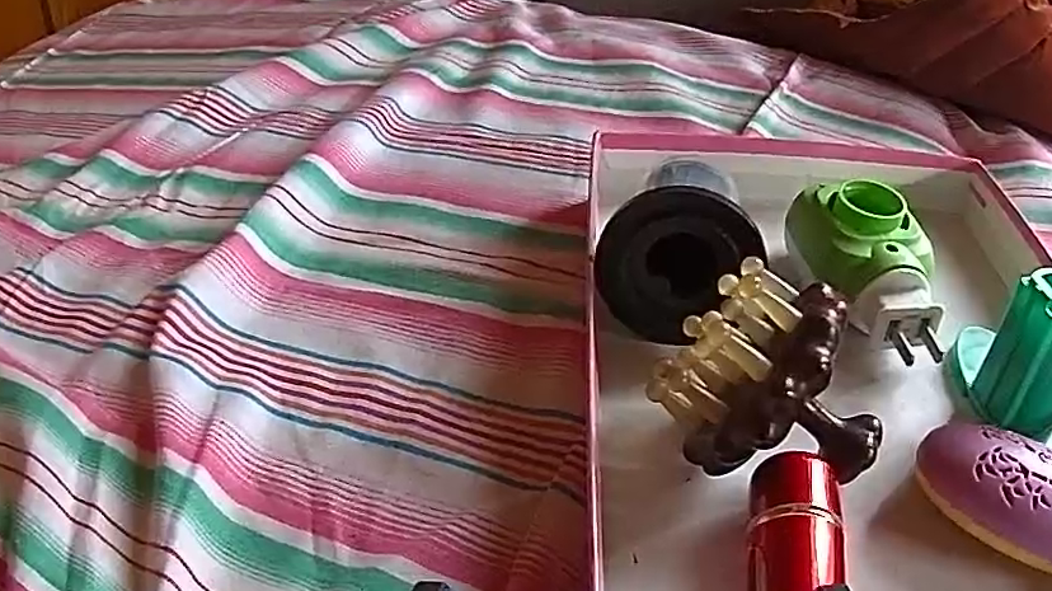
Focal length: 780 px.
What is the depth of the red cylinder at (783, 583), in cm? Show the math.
Real span ≈ 2.2 cm
Edge pixels: (748, 583), (833, 584)
Span in the image = √((833 - 748)² + (584 - 583)²) = 85 px
Distance from the camera = focal length · real span / span in the image = 780 · 2.2 / 85 = 20.2 cm
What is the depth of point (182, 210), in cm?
34.3
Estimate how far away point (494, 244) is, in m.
0.324
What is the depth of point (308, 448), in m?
0.243
